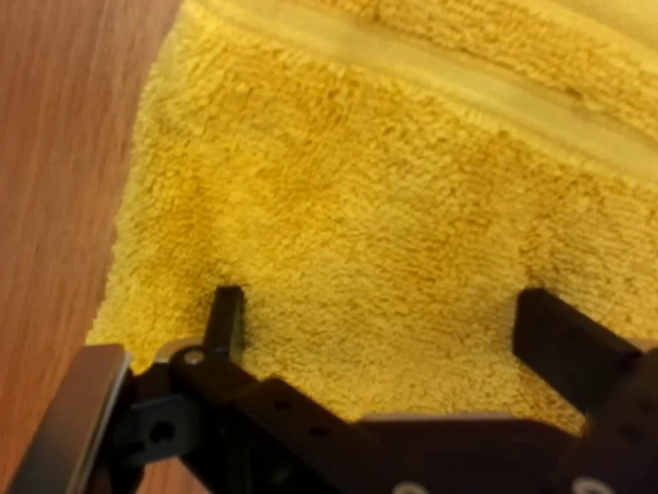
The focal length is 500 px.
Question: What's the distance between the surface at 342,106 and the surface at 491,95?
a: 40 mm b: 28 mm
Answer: a

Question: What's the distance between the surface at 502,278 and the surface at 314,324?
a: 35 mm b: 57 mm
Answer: b

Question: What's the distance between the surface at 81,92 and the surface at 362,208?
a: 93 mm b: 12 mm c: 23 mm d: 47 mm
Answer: a

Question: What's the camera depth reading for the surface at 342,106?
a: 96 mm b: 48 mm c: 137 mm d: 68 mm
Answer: c

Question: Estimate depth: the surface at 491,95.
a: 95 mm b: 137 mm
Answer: b

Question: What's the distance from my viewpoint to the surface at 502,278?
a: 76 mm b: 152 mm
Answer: b

